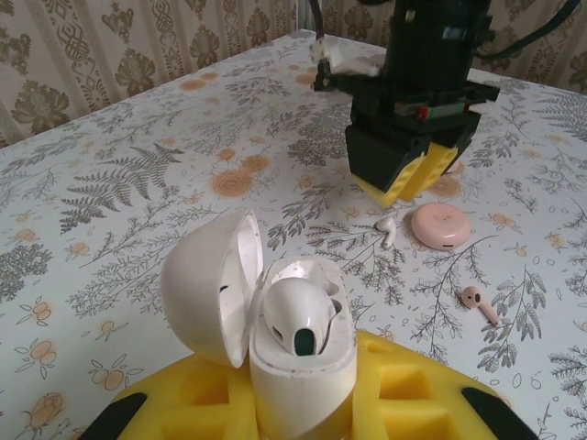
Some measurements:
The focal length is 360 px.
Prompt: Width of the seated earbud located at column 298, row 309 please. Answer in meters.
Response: 0.014m

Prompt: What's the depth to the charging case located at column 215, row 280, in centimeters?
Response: 6.4cm

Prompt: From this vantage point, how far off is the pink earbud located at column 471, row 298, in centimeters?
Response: 26.2cm

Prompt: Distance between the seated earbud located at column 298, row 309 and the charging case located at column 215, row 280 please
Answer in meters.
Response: 0.016m

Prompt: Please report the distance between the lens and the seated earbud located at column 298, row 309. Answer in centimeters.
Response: 6.4cm

